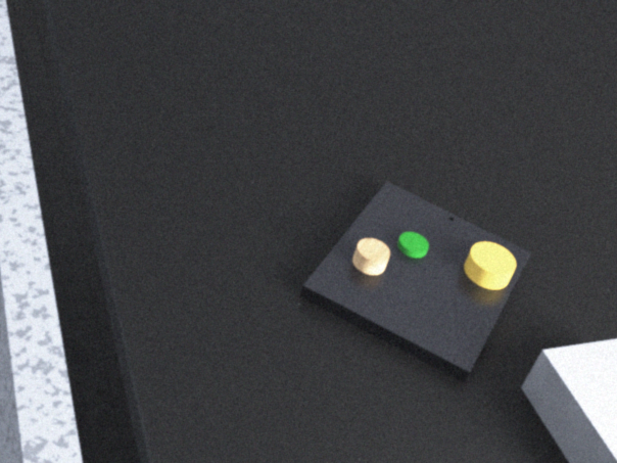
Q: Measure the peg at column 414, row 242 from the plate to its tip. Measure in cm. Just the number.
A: 0.7
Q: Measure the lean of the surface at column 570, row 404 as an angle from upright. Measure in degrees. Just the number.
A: 0
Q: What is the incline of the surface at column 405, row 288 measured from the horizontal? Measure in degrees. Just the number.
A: 0
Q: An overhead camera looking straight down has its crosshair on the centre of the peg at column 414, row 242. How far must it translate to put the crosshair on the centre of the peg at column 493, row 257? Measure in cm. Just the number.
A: 7.7
